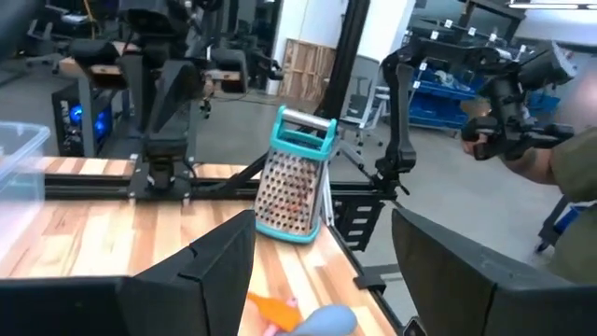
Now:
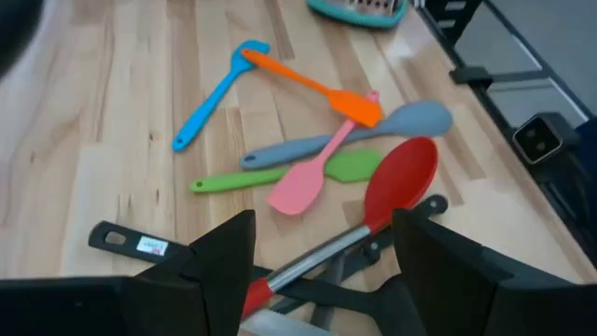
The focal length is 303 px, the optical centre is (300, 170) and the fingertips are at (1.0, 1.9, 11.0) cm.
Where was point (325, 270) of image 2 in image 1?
out of view
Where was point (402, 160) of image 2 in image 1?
out of view
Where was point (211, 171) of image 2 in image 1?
out of view
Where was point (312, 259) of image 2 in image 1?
out of view
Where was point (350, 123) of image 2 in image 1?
[273, 327]
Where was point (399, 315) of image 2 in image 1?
out of view
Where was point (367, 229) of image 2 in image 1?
out of view
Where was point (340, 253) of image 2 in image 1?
out of view
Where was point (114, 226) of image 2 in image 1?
out of view
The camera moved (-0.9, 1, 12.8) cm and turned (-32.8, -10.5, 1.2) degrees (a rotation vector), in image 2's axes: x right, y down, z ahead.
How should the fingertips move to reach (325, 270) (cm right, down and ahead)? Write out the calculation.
Same point in image 1: out of view, so can't triangulate
Depth ≈ 27.8 cm
Right of the camera = (x - centre x) · depth / focal length = (325 - 300) · 27.8 / 303 = 2.3 cm
Down from the camera = (y - centre y) · depth / focal length = (270 - 170) · 27.8 / 303 = 9.2 cm
Offset = (right, down, depth) - fingertips = (2.3, 9.2, 27.8) - (1.0, 1.9, 11.0) = (1.3, 7.3, 16.8) cm
Would the fingertips close on that exact spot? no
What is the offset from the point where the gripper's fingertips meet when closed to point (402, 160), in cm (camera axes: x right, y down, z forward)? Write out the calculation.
Same point in image 1: out of view, so can't triangulate
Depth ≈ 31.9 cm
Right of the camera = (x - centre x) · depth / focal length = (402 - 300) · 31.9 / 303 = 10.7 cm
Down from the camera = (y - centre y) · depth / focal length = (160 - 170) · 31.9 / 303 = -1.1 cm
Offset = (right, down, depth) - fingertips = (10.7, -1.1, 31.9) - (1.0, 1.9, 11.0) = (9.7, -3.0, 20.9) cm
Would the fingertips close on that exact spot? no
